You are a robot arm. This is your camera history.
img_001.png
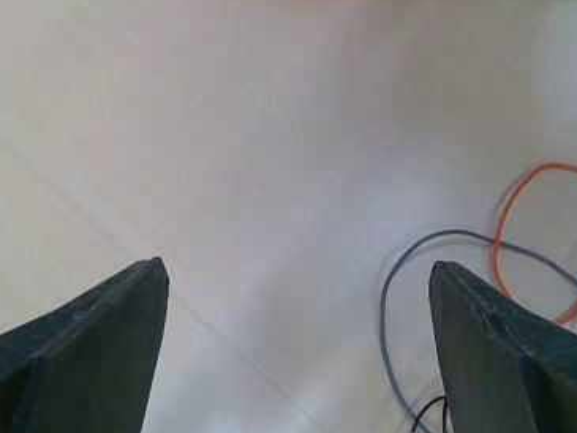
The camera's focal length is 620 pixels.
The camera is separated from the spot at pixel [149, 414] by 257 mm.
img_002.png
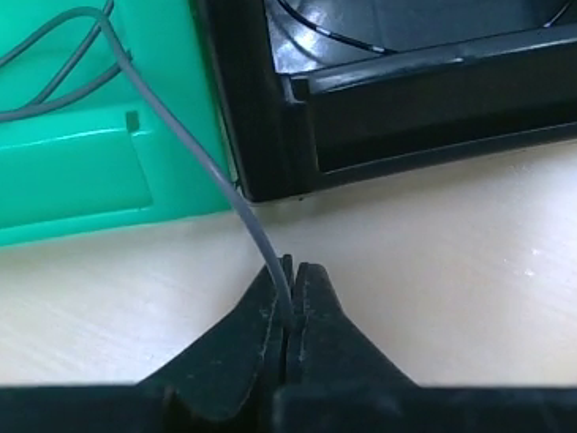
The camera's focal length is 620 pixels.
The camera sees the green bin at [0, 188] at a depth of 114 mm.
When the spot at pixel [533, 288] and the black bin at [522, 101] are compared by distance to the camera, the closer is the black bin at [522, 101].
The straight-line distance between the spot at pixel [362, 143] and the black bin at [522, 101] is 32 mm.
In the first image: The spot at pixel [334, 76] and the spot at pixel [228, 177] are 67 mm apart.
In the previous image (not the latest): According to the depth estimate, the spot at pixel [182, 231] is 272 mm from the camera.
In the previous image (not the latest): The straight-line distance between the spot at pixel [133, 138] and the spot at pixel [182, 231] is 50 mm.
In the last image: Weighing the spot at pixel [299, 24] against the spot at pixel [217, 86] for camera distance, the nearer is the spot at pixel [217, 86].
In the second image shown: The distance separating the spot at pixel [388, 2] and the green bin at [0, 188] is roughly 98 mm.
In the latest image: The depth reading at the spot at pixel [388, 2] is 151 mm.
